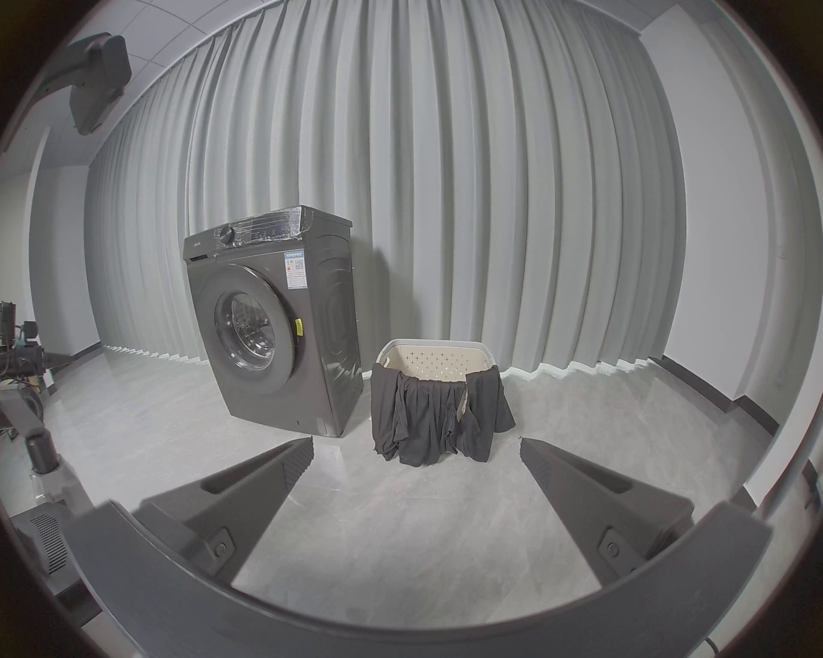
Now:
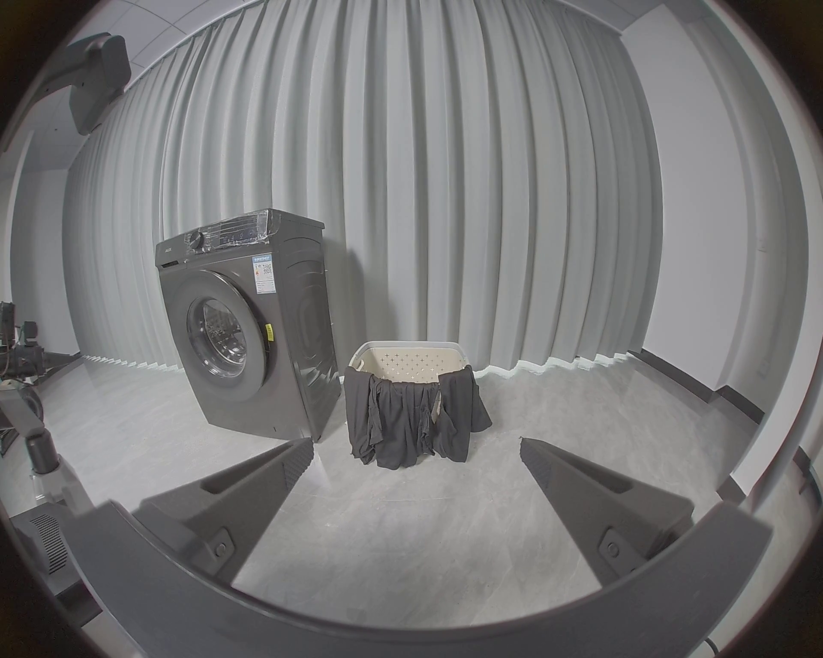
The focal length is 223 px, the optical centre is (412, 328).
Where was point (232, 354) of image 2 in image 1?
[258, 347]
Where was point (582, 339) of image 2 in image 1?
[605, 344]
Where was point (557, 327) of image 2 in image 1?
[580, 331]
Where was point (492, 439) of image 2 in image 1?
[513, 440]
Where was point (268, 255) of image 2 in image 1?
[300, 251]
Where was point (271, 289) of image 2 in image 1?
[303, 285]
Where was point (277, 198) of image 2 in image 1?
[304, 197]
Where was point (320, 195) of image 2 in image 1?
[348, 194]
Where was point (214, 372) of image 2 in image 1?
[240, 364]
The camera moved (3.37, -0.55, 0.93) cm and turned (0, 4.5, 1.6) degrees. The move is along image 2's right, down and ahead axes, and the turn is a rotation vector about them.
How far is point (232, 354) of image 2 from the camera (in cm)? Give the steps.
In image 1: (258, 347)
Lens distortion: too large to triangulate
Depth by eye ~ 75.2 cm
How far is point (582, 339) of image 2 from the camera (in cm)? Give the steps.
In image 1: (605, 344)
Lens distortion: too large to triangulate
Depth by eye ~ 129.1 cm
